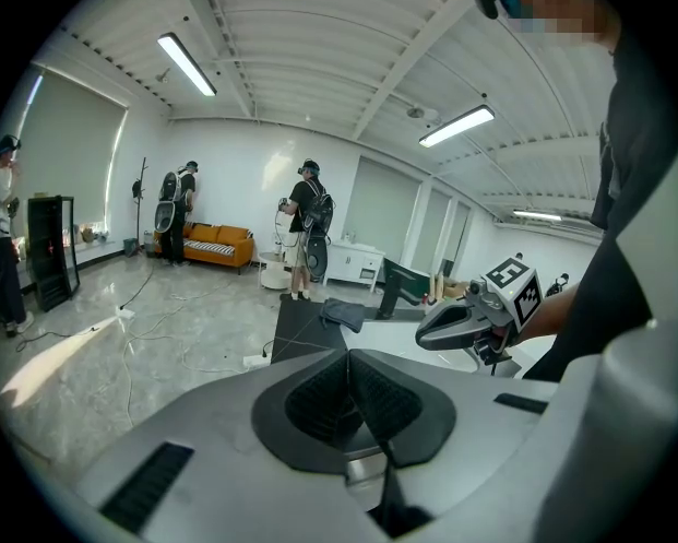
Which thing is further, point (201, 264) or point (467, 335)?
point (201, 264)

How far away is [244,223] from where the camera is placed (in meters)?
2.753

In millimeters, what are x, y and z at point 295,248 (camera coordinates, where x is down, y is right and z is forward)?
(-260, -495, 1822)

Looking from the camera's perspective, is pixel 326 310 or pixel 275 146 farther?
pixel 275 146

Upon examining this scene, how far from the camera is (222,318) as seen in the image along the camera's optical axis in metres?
1.391

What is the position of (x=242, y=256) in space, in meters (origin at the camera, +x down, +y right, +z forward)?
(-0.248, -1.578, 2.490)

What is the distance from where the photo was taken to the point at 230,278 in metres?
2.228

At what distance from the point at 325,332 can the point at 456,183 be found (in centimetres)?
466.5

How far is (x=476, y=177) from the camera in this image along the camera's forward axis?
106.54 inches

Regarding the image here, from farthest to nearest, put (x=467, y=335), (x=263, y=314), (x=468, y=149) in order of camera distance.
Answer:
(x=468, y=149)
(x=263, y=314)
(x=467, y=335)

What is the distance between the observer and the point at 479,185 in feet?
9.648

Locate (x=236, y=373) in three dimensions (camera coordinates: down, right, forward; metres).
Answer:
(0.689, -0.696, 0.915)

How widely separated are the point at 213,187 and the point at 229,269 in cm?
159.9

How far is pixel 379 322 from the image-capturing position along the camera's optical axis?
1.920 ft

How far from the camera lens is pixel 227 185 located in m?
2.498

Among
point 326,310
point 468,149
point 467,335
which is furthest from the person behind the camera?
point 468,149

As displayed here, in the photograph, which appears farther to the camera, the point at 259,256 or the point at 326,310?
the point at 259,256

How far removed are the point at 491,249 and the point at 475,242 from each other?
39.22 inches

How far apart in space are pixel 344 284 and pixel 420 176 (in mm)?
2964

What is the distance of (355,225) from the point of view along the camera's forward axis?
10.600ft

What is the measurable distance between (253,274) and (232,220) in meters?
1.166

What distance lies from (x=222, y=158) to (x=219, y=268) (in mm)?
2038

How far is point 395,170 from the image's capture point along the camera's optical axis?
3.093 m
